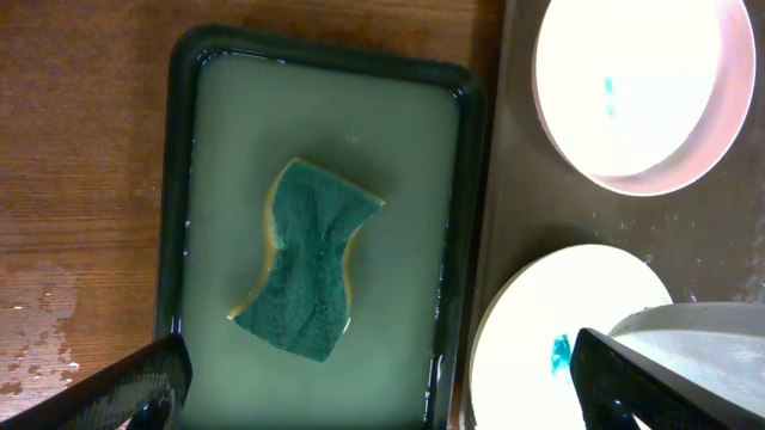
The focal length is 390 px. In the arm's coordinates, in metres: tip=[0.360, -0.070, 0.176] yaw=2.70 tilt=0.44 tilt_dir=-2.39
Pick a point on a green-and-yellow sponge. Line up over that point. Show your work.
Green-and-yellow sponge: at (293, 311)
Spot straight below the gripper: (340, 254)
Error right in the image ≈ -0.031 m
Error up in the image ≈ -0.036 m
Image right, in the arm's axes = (cos(yaw), sin(yaw)) = (cos(2.70), sin(2.70)) = (-0.904, 0.427)
Image up, in the arm's axes = (-sin(yaw), cos(yaw)) = (-0.427, -0.904)
Move = error right × image right + error up × image up = -0.031 × (-0.904, 0.427) + (-0.036) × (-0.427, -0.904) = (0.043, 0.019) m
Target = tip + move = (0.360, -0.070) + (0.043, 0.019) = (0.403, -0.051) m
Length of the move = √(0.043² + 0.019²) = 0.047 m
Lined up before the move (within 0.02 m)? 0.047 ≥ 0.02, so no
